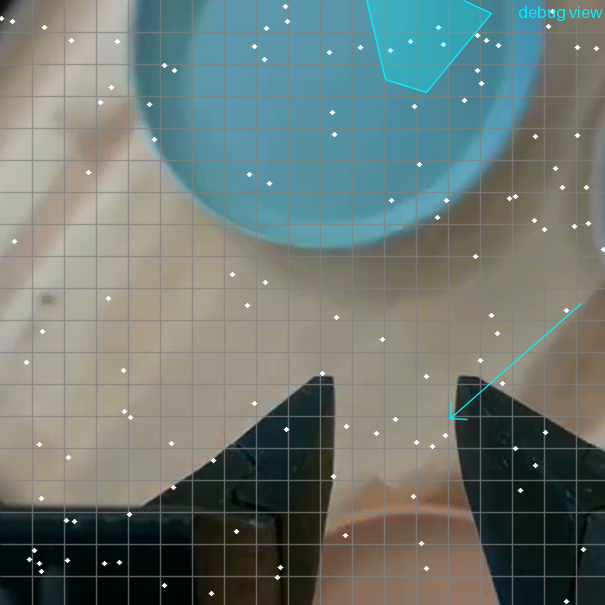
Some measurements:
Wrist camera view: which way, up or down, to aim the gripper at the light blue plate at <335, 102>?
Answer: up
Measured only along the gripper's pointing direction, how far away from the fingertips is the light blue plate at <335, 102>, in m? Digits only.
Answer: 0.178
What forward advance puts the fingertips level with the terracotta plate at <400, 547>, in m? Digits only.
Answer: 0.117
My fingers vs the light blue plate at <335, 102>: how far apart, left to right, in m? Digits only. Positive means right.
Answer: -0.019
